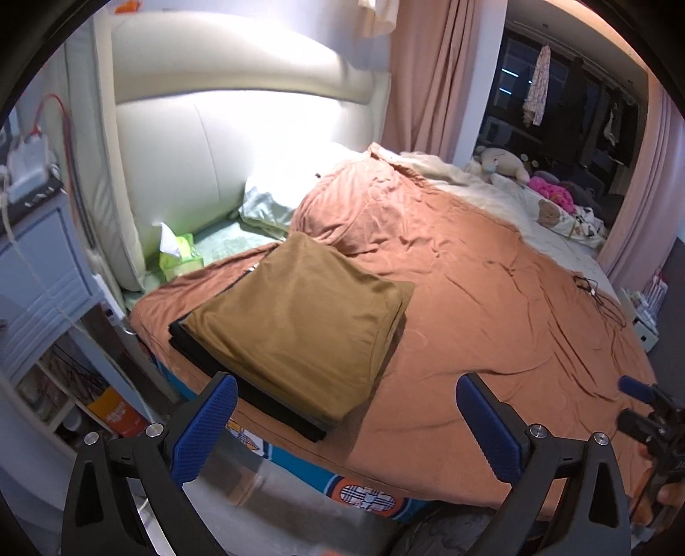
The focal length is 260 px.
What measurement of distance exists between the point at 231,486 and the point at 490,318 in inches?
33.25

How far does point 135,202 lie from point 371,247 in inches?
23.31

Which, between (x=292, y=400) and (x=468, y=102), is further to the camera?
(x=468, y=102)

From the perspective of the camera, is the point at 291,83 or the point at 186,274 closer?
the point at 186,274

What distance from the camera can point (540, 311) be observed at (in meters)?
0.652

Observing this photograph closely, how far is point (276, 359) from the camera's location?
0.290 meters

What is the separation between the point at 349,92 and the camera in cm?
103.4

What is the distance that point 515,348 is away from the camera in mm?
518

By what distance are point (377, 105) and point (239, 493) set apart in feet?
6.610

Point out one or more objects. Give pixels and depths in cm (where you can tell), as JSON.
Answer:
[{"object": "folded brown garment", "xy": [300, 317], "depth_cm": 37.9}, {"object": "green tissue pack", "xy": [178, 257], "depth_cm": 44.7}, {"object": "cream headboard", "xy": [240, 141], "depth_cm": 59.1}, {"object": "rust-orange sheet", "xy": [492, 308], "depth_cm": 62.2}, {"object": "blue nightstand", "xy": [34, 274]}]

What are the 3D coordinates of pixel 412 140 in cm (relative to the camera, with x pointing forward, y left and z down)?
(146.8, -45.5, -102.7)

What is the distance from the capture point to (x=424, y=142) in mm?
1420

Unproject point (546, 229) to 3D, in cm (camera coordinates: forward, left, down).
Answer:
(131.8, -134.1, -44.8)

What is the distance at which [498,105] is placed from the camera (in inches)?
63.87

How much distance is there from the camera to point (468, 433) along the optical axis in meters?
0.349

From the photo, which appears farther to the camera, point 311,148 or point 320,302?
point 311,148

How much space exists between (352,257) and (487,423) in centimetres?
61.9

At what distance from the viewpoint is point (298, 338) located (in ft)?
1.102
